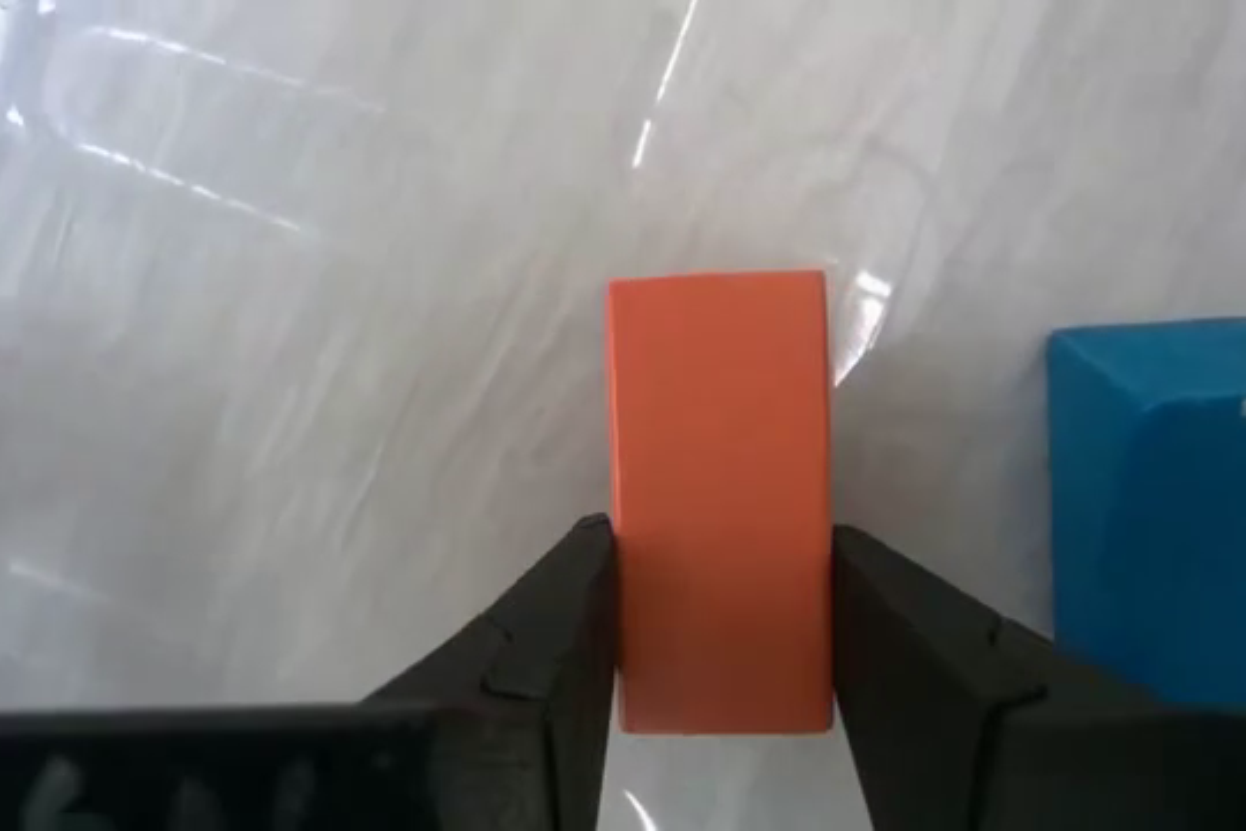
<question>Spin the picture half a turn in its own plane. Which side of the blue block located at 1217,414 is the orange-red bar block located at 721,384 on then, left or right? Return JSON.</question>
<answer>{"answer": "right"}</answer>
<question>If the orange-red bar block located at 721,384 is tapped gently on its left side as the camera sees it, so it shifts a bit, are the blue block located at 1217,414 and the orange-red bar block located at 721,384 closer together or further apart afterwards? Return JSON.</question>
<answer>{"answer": "closer together"}</answer>
